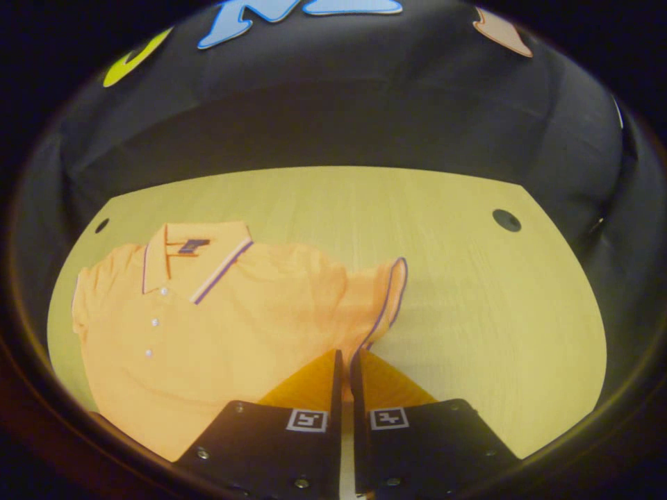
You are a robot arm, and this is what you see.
Query: Okay, how far behind the wooden table at <469, 292> does the striped collar at <199, 258> sit? Use a full sentence.
Result: The striped collar at <199, 258> is farther from the camera than the wooden table at <469, 292> by 0.049 meters.
Query: Let me know how far beyond the orange polo shirt at <227, 326> the spot at pixel <466, 253> sits along the viewing direction. Use a full sentence.
Result: Along the optical axis, the spot at pixel <466, 253> is offset behind the orange polo shirt at <227, 326> by 0.043 meters.
Query: please estimate depth for the spot at pixel <498, 162>
Use a full sentence.
Result: Along the camera's viewing axis, the spot at pixel <498, 162> is 0.308 meters out.
Query: At what distance from the camera does the spot at pixel <338, 162> appear? Use a full sentence.
Result: The spot at pixel <338, 162> has a depth from the camera of 0.368 meters.
